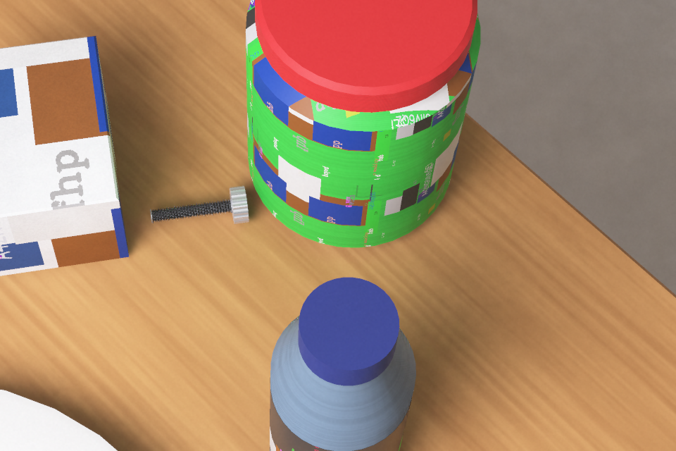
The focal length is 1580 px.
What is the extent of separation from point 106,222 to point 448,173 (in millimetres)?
131

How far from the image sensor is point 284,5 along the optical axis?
52.8cm

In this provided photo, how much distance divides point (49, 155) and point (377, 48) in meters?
0.134

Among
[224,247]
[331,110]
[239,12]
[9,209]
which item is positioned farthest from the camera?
[239,12]

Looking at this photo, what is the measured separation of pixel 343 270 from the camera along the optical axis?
0.615 m

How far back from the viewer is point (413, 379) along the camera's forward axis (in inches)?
19.76

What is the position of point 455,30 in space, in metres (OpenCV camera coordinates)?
(0.039, -0.065, 0.527)

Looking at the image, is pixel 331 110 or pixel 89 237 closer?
pixel 331 110

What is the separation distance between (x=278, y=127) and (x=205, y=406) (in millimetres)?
111

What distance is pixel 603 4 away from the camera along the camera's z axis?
1.541m

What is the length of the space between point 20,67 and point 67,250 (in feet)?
0.233

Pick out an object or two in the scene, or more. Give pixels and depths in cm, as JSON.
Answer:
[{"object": "bolt", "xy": [210, 208], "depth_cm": 61.4}]

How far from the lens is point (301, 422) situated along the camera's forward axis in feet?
1.622

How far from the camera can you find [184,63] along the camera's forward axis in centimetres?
65.3

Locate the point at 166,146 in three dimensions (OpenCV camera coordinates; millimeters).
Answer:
(-69, -32, 636)

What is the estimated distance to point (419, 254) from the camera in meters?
0.619

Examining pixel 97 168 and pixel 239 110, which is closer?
pixel 97 168

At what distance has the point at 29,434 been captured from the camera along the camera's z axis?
22.11 inches
